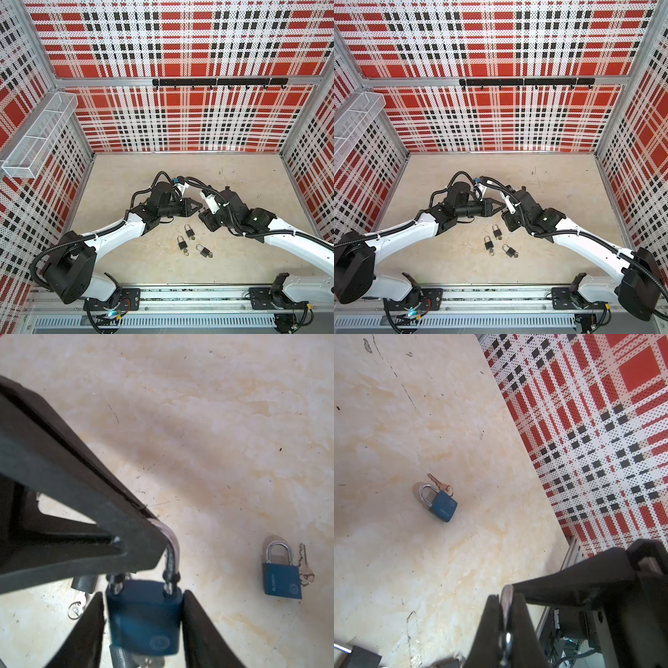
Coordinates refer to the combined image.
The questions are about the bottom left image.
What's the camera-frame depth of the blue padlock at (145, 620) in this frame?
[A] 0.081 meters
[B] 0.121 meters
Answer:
[A]
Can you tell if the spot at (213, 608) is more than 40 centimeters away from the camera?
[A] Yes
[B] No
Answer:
[B]
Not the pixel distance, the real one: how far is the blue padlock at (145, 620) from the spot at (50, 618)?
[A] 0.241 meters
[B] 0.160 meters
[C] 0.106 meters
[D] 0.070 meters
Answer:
[A]
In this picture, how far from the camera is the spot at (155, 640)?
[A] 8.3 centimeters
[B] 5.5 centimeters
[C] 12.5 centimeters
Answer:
[A]
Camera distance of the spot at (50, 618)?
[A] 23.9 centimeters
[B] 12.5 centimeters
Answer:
[A]
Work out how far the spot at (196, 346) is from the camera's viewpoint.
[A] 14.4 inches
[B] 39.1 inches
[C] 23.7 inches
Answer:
[A]
